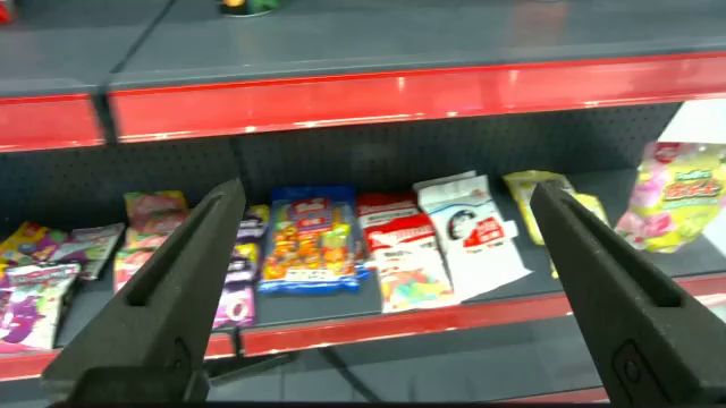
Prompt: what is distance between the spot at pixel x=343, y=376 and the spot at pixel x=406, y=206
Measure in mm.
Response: 479 mm

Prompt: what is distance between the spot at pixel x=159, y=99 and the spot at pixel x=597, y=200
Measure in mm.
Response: 780 mm

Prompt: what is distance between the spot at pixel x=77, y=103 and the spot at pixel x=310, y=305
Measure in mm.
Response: 416 mm

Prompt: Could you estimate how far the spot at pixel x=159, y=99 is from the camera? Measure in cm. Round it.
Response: 29 cm

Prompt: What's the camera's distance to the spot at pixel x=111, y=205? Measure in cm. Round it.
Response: 74 cm

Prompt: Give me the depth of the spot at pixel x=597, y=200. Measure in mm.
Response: 742 mm

